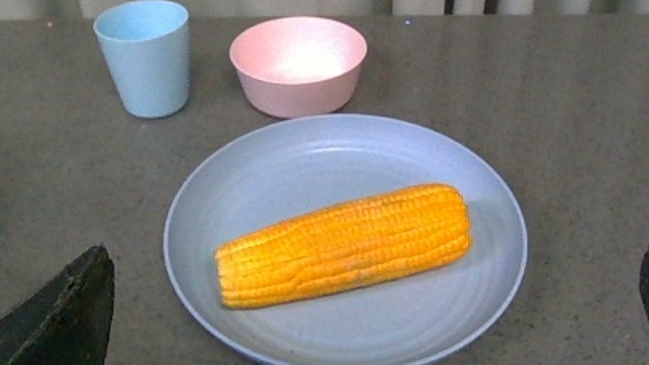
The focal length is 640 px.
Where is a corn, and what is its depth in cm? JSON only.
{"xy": [342, 242], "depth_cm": 36.2}
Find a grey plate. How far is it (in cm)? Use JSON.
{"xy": [338, 151], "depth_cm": 49.0}
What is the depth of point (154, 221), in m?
0.445
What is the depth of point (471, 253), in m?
0.399
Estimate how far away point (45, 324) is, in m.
0.079
